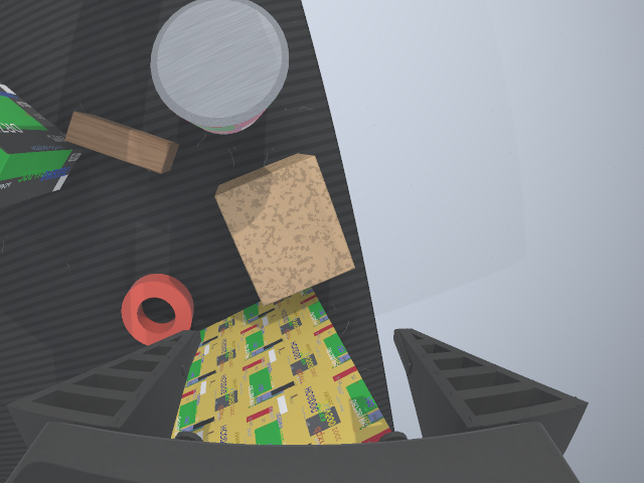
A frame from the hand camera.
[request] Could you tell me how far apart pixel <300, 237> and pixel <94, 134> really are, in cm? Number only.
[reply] 16
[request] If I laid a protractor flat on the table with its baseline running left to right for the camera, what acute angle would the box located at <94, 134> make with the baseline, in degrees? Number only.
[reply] 23
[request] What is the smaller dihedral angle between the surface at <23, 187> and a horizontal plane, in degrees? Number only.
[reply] 90
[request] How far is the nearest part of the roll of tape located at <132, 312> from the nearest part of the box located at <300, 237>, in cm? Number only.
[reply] 6
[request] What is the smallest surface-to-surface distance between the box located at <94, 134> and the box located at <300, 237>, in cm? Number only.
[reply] 4
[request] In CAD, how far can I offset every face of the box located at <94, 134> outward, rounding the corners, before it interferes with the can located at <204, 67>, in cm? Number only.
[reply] 2
